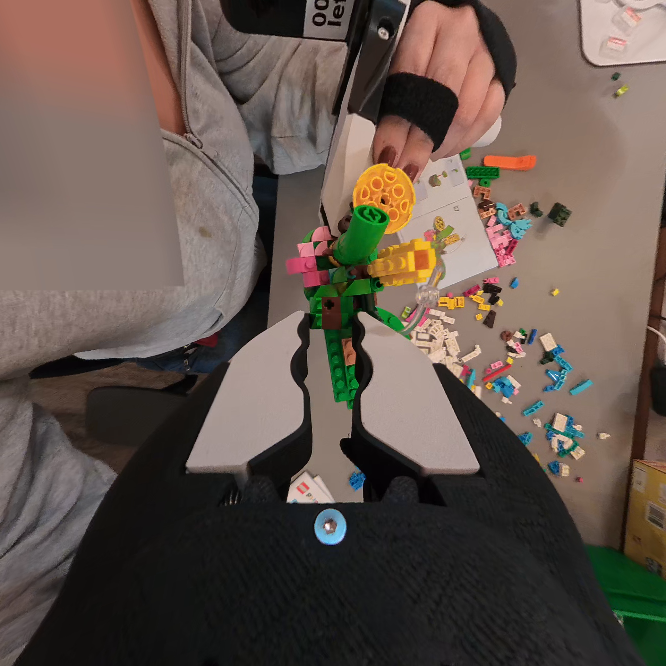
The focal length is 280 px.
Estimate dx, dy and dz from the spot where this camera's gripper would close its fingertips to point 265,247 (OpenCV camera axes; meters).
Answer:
(-0.136, -0.165, 0.420)

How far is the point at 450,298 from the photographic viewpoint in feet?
1.386

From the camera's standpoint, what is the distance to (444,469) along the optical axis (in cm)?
6.3

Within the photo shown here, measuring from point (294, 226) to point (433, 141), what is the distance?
11.73 inches

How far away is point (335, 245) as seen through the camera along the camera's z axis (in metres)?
0.142

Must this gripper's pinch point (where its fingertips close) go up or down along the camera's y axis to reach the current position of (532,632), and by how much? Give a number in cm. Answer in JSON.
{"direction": "down", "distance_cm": 5.0}

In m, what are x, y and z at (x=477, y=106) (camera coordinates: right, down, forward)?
(0.083, -0.130, 0.160)

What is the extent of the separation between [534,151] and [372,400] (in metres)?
0.531

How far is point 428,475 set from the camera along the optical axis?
62 millimetres

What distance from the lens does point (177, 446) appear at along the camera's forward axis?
6.8 cm

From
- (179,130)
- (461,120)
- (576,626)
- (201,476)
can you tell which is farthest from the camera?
(179,130)

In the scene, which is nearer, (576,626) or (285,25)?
(576,626)

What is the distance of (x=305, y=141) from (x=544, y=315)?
1.389 ft

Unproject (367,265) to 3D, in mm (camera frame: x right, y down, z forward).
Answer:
(16, -32, 132)

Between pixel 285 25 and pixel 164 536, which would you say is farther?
pixel 285 25

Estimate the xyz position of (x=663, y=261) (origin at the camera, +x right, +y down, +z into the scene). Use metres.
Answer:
(0.503, -0.109, 0.426)

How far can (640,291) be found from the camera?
42.7 cm

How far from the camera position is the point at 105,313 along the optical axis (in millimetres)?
237

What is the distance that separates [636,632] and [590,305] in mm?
469

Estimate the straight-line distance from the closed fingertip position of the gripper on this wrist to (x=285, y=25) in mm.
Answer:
193

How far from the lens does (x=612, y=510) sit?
17.25 inches

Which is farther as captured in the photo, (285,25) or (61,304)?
(61,304)

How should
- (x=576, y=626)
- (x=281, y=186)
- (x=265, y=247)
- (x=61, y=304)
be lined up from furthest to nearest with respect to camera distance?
(x=265, y=247), (x=281, y=186), (x=61, y=304), (x=576, y=626)

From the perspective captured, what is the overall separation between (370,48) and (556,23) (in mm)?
529

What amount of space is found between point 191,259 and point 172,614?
0.996 ft

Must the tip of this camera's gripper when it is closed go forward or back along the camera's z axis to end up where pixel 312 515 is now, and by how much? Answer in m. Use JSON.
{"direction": "back", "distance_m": 0.093}

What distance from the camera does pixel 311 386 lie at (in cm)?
42.8
